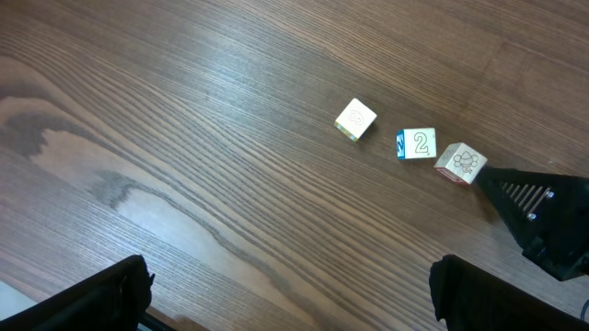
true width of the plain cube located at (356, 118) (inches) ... 1.1
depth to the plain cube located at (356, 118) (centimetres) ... 29.6
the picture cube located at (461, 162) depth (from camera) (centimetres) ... 28.7
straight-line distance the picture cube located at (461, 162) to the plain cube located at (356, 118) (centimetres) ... 11.0
